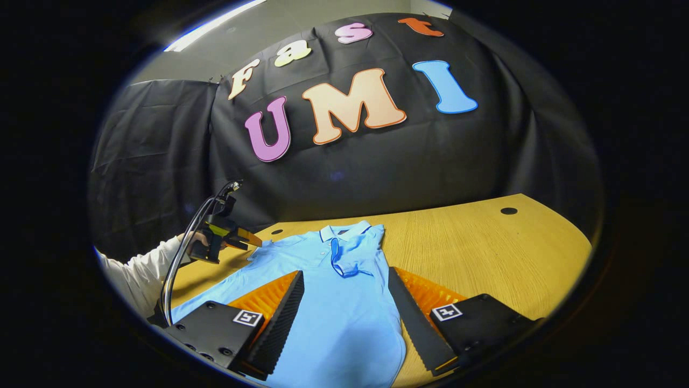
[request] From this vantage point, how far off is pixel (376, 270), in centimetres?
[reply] Roughly 27.2 cm.
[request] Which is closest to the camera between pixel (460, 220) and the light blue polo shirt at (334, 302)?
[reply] The light blue polo shirt at (334, 302).
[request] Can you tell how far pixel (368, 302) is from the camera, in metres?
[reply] Roughly 0.207 m.
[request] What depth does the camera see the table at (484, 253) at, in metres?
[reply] Roughly 0.221 m.
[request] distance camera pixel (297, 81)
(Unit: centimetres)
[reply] Roughly 58.9 cm.
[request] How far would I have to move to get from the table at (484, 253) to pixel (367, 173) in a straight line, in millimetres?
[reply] Roughly 479 mm.
